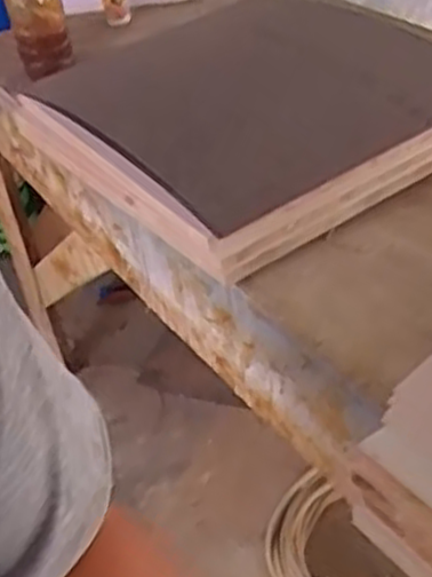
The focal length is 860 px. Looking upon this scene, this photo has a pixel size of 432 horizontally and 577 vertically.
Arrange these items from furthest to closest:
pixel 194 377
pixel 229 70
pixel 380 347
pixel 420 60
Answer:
pixel 194 377 → pixel 229 70 → pixel 420 60 → pixel 380 347

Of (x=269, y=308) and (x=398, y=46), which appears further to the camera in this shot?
(x=398, y=46)

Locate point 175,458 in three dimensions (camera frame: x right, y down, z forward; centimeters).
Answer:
(-8.9, 37.3, 187.5)

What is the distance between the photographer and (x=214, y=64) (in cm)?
144.1

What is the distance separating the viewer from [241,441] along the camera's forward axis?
5.931 feet

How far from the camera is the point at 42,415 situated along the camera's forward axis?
13.59 inches

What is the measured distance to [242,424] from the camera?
1833 millimetres

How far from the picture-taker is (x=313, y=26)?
4.062 feet

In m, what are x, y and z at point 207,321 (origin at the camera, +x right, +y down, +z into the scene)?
(-0.010, 0.039, 1.021)

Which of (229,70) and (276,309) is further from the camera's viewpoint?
(229,70)

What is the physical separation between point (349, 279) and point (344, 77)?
0.380m

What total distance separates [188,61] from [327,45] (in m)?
0.402

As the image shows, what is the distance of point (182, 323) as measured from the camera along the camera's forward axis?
1110mm

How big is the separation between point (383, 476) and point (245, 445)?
1.233 metres

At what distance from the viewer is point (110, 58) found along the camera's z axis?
5.520ft

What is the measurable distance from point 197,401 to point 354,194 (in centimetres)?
108.8

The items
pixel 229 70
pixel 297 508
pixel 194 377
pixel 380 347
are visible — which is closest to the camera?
pixel 380 347

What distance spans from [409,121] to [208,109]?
0.462 m

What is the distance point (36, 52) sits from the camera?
1403 mm

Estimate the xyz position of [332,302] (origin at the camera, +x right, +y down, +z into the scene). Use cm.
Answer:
(11.5, 1.4, 84.4)

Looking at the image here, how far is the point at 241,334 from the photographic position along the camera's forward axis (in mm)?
945

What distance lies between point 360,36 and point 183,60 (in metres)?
0.465

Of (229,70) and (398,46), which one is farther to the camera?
(229,70)
